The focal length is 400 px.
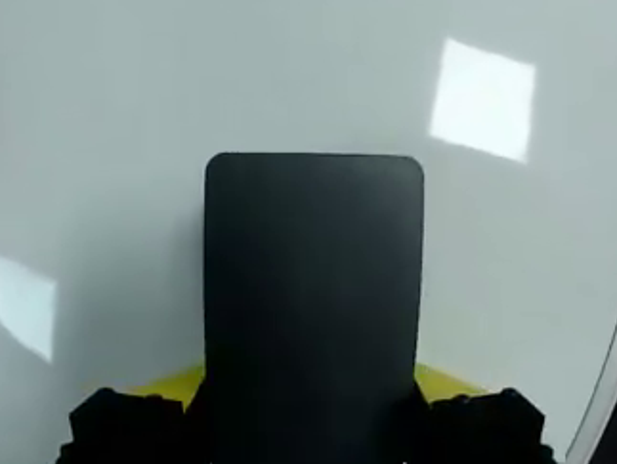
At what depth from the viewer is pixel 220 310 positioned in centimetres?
8.7

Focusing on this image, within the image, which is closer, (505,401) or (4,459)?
(505,401)

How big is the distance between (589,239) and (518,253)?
0.034 m

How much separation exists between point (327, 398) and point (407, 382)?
19 millimetres

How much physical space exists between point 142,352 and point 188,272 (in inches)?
1.46

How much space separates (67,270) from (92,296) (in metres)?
0.015

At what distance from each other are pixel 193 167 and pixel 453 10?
11.0cm

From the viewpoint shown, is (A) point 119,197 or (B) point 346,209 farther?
(A) point 119,197

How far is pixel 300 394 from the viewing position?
0.087 meters

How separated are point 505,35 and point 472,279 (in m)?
0.091

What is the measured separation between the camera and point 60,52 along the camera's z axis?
0.429 feet

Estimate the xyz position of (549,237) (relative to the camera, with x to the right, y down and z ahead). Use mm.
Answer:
(87, 3, 127)

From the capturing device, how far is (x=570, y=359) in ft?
0.425

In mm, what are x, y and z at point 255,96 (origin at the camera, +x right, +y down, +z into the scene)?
(-18, -45, 129)

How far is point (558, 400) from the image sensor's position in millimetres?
130

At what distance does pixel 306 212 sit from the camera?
0.086m

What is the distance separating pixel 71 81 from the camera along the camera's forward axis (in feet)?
0.430

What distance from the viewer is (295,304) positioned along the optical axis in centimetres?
8.6

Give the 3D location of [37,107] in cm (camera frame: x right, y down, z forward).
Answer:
(-11.1, -5.0, 13.2)

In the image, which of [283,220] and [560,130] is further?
[560,130]

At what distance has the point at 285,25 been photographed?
5.02 inches
